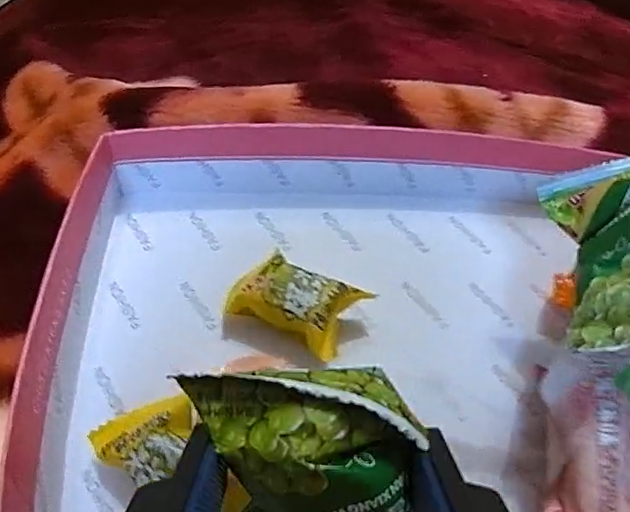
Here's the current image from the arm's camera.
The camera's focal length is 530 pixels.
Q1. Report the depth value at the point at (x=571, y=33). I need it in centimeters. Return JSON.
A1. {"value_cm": 45.4}

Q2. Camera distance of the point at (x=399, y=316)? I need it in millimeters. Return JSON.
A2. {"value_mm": 184}

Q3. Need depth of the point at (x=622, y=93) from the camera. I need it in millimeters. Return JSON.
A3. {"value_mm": 363}

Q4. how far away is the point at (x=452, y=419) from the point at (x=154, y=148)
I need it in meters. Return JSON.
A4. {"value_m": 0.149}

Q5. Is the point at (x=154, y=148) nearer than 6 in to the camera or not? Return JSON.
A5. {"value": false}

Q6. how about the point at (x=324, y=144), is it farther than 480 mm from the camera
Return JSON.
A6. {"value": false}

